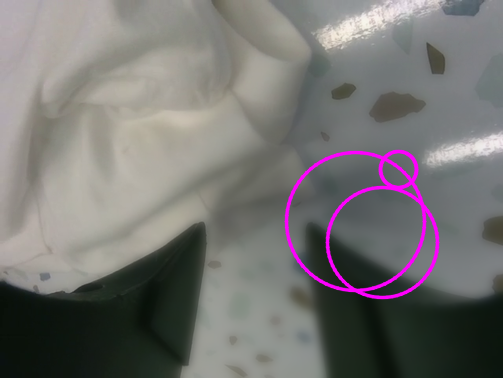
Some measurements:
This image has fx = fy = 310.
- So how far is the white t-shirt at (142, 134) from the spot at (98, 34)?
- Around 5.6 cm.
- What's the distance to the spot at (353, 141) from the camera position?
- I'd estimate 14.1 cm.
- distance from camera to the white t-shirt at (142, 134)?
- Its depth is about 15.0 cm.
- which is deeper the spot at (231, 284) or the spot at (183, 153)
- The farther one is the spot at (231, 284).
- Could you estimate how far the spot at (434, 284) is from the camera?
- Close to 15.2 cm.
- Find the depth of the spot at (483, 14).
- I'd estimate 10.8 cm.
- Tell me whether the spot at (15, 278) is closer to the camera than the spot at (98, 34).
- Nope
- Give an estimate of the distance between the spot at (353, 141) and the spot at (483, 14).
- About 6.3 cm, straight-line.
